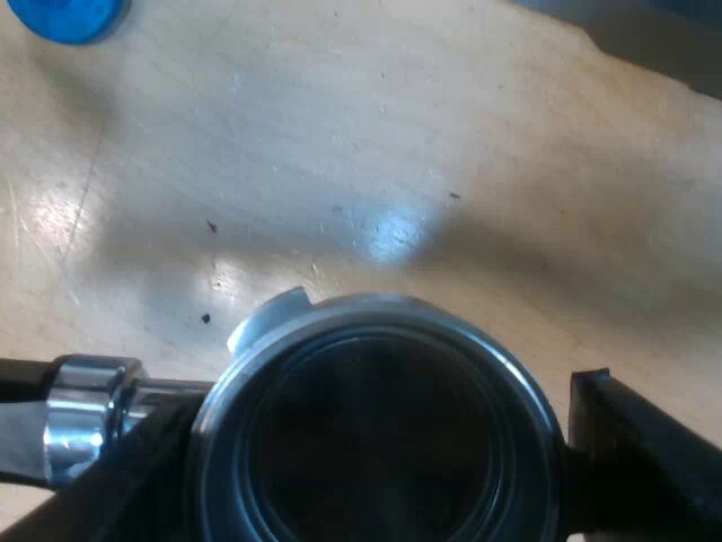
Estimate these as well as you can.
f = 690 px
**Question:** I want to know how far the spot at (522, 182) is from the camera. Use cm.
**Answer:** 26.4 cm

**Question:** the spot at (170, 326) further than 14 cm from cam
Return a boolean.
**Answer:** true

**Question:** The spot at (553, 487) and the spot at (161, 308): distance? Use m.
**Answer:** 0.220 m

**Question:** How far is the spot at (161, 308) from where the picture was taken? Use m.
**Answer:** 0.292 m

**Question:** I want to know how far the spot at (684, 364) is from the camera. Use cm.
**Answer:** 26.3 cm

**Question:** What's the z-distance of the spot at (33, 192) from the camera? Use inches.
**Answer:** 11.6 in

